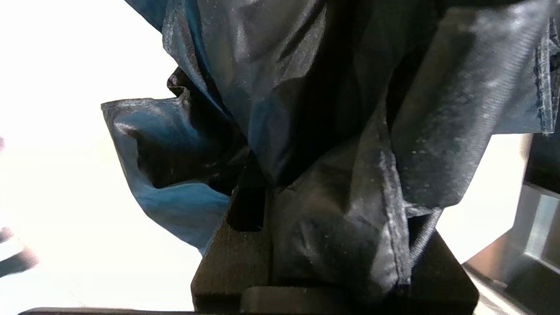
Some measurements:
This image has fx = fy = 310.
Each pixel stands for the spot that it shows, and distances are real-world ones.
> Based on this photo, what's the distance between the spot at 535,237 and the spot at 473,242? A rough figure will do. Spell it out.
Eleven inches
> Please report the distance between the lens and the spot at 482,237. A rough figure will do. Spell it out.
Twenty-one inches
> From this vantage point, how far off is the spot at 473,242? A rough figure will do. Spell it out.
Twenty inches
> Depth comparison between the spot at 555,164 and the spot at 544,262: which is farther?
The spot at 544,262
> What distance separates the spot at 544,262 from the spot at 555,164? A rough figure will do. Spell it out.
Fourteen inches
> How far does the spot at 535,237 lie from the point of view of this shot? A rough figure will do. Spell it out.
Twenty-six inches
